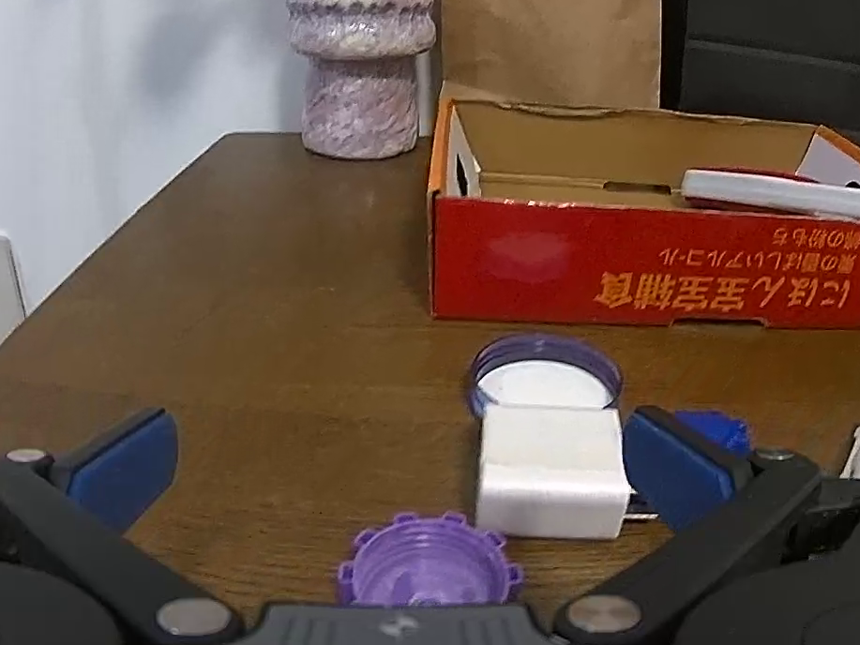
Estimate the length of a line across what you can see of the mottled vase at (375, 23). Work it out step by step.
True span ≈ 12.2 cm
Edges: (291, 23), (433, 23)
Apparent span = 433 - 291 = 142 px
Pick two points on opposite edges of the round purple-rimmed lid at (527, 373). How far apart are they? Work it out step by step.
True span ≈ 6.8 cm
Edges: (468, 378), (617, 367)
Apparent span = √((617 - 468)² + (378 - 367)²) = 149 px
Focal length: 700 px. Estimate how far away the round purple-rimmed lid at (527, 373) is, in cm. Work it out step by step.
Distance from the camera = focal length · true span / apparent span = 700 · 6.8 / 149 = 31.9 cm
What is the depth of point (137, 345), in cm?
33.9
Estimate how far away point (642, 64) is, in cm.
58.6
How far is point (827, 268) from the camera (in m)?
0.332
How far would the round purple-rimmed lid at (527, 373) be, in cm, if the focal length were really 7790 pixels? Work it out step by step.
Distance from the camera = focal length · true span / apparent span = 7790 · 6.8 / 149 = 355.5 cm
